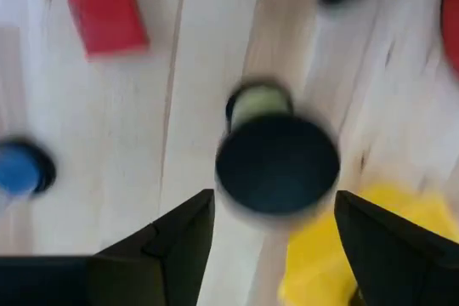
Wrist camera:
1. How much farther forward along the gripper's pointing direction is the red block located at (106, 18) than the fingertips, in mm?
76mm
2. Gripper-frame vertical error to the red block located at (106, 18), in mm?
up by 73mm
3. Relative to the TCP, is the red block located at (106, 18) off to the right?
no
